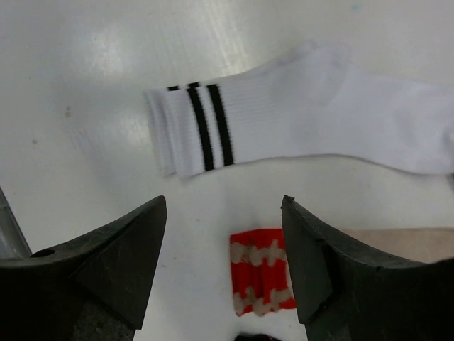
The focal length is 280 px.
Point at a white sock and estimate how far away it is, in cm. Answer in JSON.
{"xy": [284, 121], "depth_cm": 25.3}
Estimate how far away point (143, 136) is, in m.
0.25
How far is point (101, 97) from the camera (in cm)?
24.4
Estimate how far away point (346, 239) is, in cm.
9.1
